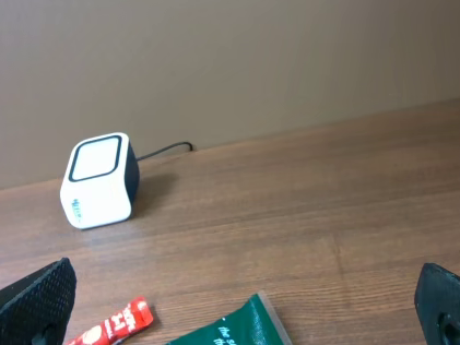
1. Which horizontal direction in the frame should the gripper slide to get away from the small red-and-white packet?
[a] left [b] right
b
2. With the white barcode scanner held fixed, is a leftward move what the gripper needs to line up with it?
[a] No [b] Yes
b
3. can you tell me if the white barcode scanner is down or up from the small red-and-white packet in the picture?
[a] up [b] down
a
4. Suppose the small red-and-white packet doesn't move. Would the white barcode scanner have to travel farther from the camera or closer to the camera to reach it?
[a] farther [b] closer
b
